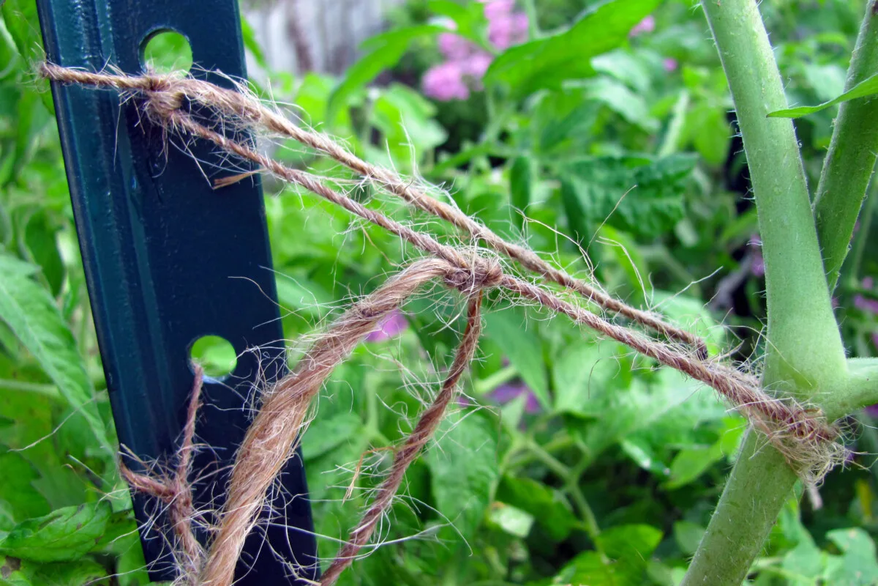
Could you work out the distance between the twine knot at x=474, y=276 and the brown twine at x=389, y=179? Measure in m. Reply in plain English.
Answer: About 0.021 meters apart.
